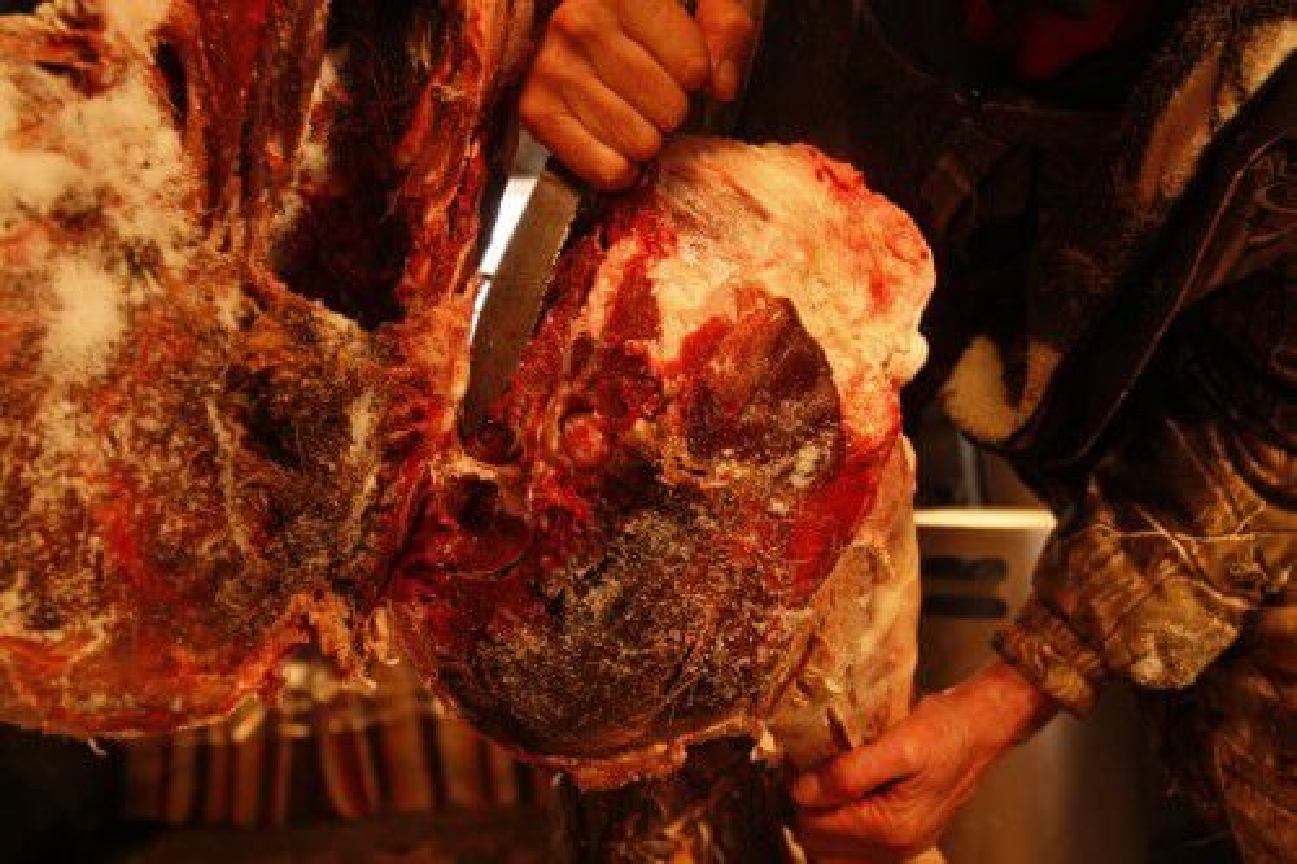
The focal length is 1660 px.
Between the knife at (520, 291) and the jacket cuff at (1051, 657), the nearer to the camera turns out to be the knife.
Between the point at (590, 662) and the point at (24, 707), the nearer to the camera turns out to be the point at (24, 707).
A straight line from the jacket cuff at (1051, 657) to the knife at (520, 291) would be 548 mm long.
